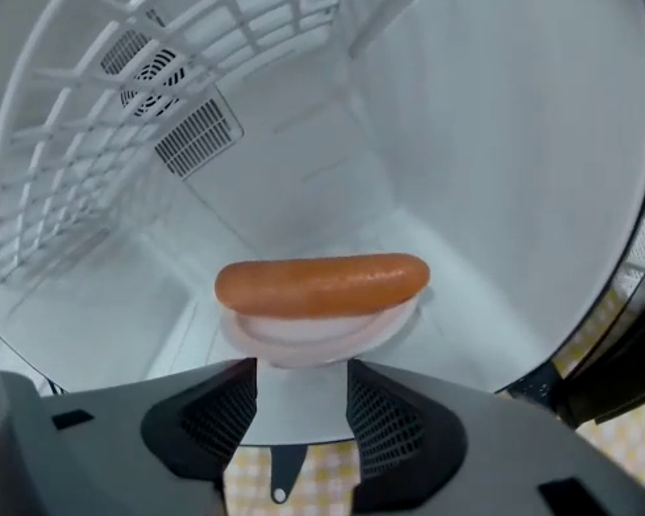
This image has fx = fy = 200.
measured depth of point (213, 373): 6.5 centimetres
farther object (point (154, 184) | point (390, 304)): point (154, 184)
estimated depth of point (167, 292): 21.7 centimetres
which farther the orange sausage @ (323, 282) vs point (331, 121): point (331, 121)
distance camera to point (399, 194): 19.8 centimetres
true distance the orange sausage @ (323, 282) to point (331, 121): 15.0 centimetres
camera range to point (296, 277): 13.7 centimetres
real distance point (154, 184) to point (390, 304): 26.1 centimetres
